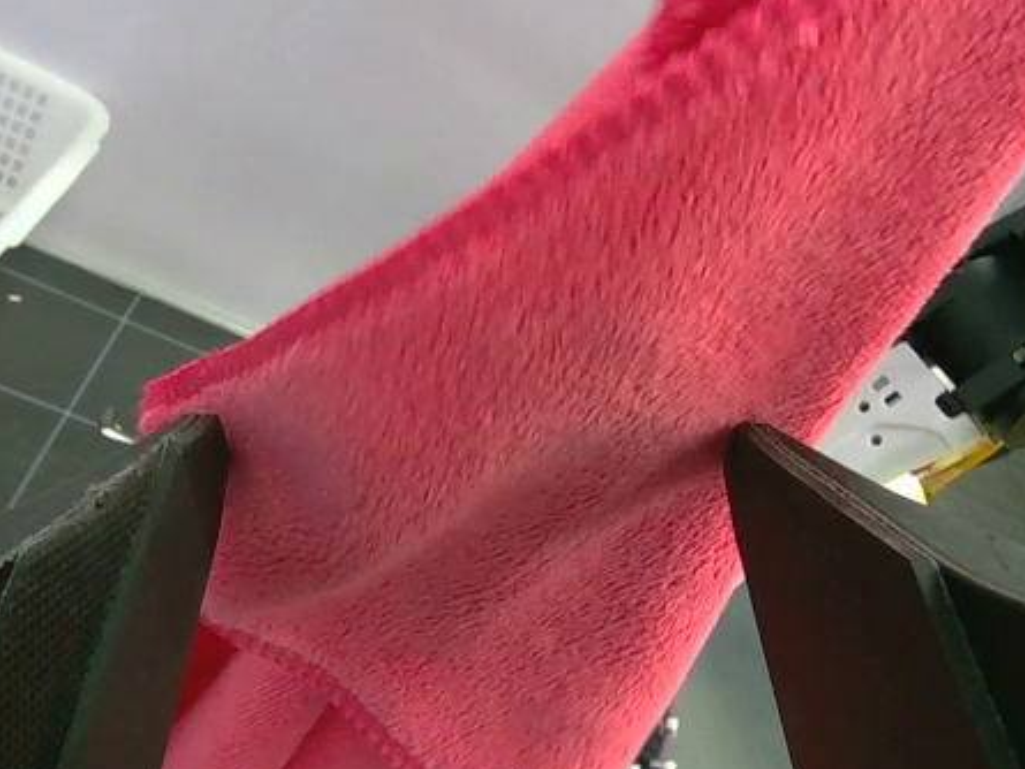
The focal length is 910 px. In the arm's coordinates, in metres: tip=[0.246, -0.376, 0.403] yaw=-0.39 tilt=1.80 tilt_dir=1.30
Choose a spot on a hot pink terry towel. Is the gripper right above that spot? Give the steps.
Hot pink terry towel: at (475, 576)
Going straight down, the gripper lands at: (474, 437)
Error right in the image ≈ 0.008 m
Error up in the image ≈ -0.013 m
Image right, in the arm's axes = (cos(yaw), sin(yaw)) = (cos(-0.39), sin(-0.39)) = (0.925, -0.380)
Image up, in the arm's axes = (-sin(yaw), cos(yaw)) = (0.380, 0.925)
Move = error right × image right + error up × image up = 0.008 × (0.925, -0.380) + (-0.013) × (0.380, 0.925) = (0.002, -0.015) m
Target = tip + move = (0.246, -0.376) + (0.002, -0.015) = (0.248, -0.391) m
Length of the move = √(0.002² + (-0.015)²) = 0.015 m
Lined up (within 0.02 m)? 0.015 < 0.02, so yes
